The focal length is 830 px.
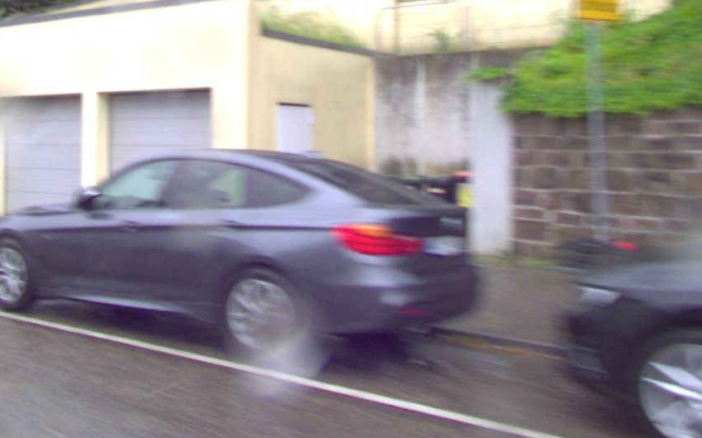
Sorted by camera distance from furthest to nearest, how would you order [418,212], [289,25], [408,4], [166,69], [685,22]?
[408,4] > [289,25] > [166,69] > [685,22] > [418,212]

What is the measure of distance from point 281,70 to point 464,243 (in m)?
7.37

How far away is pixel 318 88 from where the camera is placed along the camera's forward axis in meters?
14.0

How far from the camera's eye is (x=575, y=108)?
9.78 m

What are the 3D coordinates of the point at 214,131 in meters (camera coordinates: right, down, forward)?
(-2.16, -1.34, 12.94)

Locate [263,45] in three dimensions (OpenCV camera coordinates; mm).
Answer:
(-1327, -2576, 12532)

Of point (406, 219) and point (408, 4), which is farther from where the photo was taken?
point (408, 4)

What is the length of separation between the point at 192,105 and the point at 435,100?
4442 millimetres

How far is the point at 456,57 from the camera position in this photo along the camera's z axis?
48.4 feet

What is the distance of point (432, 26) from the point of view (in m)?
16.1

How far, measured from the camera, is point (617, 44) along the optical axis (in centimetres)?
1143

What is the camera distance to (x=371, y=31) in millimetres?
16583

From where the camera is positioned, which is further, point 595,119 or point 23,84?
point 23,84

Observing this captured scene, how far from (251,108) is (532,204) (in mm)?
4391

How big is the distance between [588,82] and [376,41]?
686 cm

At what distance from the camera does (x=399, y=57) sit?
15.2 meters

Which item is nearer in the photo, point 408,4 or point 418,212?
point 418,212

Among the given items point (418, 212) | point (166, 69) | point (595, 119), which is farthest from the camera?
point (166, 69)

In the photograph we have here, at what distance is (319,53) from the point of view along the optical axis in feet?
45.9

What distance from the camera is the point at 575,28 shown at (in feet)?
48.9

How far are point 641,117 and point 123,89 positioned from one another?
7.93 m

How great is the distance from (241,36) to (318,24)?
2.75 m

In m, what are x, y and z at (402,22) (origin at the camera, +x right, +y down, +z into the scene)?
(1.01, -3.78, 16.48)
